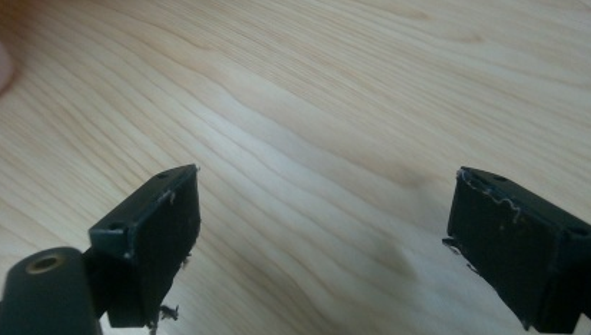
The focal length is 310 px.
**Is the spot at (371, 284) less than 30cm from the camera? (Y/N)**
Y

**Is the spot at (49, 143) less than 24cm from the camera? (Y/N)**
Y

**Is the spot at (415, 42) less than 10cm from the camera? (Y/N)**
N

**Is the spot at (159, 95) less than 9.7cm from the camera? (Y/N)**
N

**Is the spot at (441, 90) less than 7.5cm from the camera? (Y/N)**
N

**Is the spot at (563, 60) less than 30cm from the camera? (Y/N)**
Y

